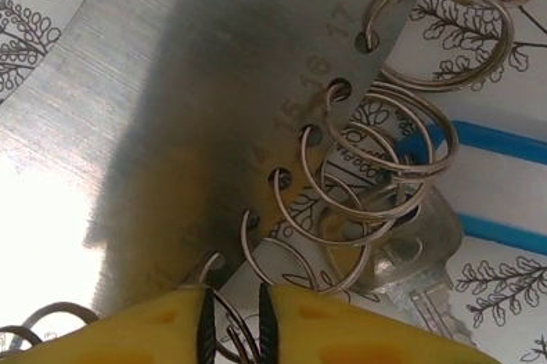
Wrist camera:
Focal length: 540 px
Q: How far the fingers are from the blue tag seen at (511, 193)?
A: 57mm
